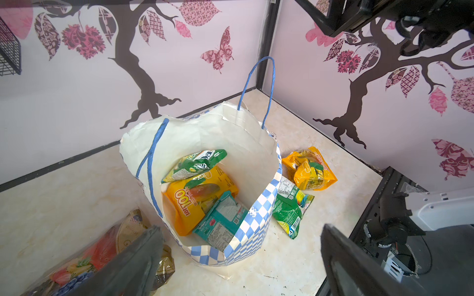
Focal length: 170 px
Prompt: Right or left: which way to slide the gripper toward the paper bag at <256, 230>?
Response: Right!

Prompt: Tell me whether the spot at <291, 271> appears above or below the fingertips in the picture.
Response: In the picture, the spot at <291, 271> is below the fingertips.

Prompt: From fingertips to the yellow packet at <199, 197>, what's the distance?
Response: About 386 mm.

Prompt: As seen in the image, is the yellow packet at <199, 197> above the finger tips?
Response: Yes.

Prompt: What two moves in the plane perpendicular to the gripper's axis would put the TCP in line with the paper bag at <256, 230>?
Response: Shift 25 mm right and 120 mm down.

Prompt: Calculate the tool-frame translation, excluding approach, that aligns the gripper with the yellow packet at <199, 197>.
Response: Move 107 mm left and 244 mm down.

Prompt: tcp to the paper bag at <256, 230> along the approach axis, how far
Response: Around 92 mm to go.

